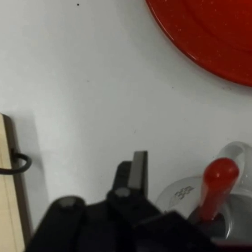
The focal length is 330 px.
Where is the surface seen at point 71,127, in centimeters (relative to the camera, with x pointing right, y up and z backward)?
(-4.9, -0.1, -30.8)

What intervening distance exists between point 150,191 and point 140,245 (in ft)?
0.689

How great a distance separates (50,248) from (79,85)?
0.231 m

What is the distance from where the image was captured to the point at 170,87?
1.036ft

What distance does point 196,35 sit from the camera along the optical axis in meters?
0.304

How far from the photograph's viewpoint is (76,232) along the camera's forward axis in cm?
10.1

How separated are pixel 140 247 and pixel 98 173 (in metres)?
0.209

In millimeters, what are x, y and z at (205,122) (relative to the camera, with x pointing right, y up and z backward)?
(78, 3, -315)

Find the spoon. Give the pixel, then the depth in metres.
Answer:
[218, 184], 0.144 metres

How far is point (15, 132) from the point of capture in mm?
306

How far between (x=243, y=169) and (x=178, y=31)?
14.2 cm

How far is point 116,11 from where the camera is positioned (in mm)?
320

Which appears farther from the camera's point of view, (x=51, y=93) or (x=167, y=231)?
(x=51, y=93)

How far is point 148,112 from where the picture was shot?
31.3 cm

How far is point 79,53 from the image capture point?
314 mm

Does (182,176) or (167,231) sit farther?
(182,176)

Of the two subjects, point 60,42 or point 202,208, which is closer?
point 202,208

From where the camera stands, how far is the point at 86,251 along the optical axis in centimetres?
11.4
